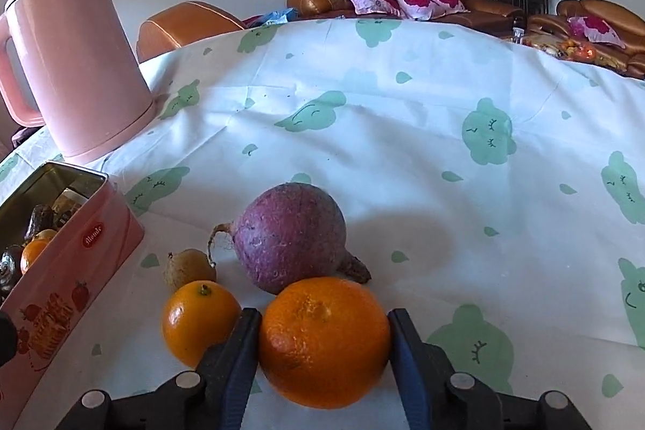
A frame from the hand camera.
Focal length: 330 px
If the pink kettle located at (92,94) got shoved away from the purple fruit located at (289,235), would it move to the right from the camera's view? no
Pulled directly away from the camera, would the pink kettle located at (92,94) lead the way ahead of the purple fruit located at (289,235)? yes
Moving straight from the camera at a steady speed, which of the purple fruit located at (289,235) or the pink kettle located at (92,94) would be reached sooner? the purple fruit
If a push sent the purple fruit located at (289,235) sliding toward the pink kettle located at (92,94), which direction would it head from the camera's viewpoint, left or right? left
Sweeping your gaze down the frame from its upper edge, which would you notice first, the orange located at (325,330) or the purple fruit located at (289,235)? the purple fruit
